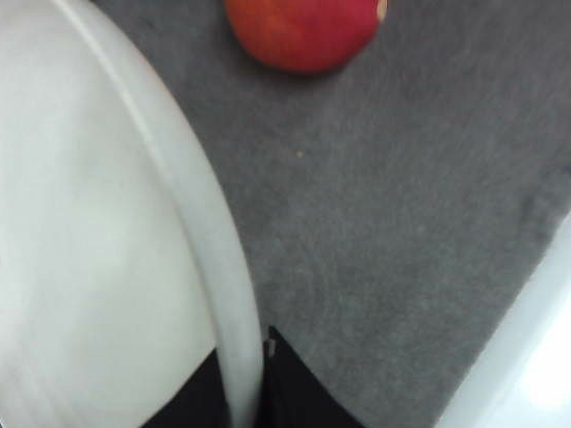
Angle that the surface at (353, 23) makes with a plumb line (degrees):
26
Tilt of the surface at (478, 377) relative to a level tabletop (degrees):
0
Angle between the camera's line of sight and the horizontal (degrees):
77
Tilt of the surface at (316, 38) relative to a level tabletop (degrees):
58
